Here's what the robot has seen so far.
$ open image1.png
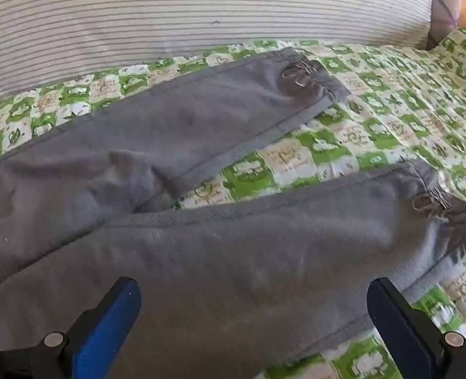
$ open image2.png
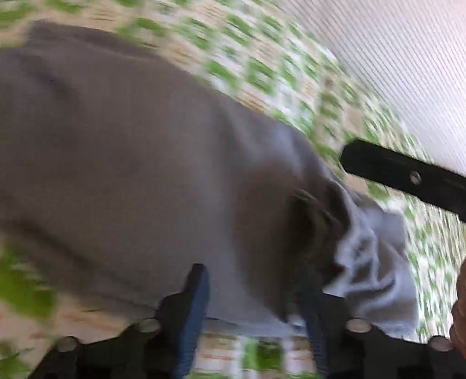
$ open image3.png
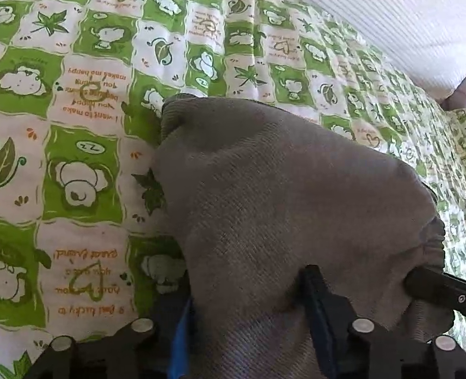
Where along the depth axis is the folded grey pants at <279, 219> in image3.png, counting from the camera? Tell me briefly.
I'd say 10.7 cm.
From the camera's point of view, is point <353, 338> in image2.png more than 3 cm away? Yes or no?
yes
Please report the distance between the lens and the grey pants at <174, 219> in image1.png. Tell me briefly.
19.7 cm or so.
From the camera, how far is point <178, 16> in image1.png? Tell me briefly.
I'd say 34.1 cm.
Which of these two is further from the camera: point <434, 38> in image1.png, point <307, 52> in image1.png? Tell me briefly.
Point <434, 38> in image1.png is more distant.
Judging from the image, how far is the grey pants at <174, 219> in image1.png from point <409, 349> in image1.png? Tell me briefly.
Close to 16.5 cm.
